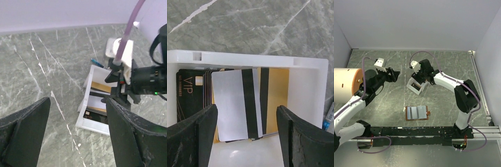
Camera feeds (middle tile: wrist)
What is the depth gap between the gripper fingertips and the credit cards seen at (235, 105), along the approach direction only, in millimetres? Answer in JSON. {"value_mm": 24}
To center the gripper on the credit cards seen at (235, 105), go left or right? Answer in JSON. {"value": "left"}
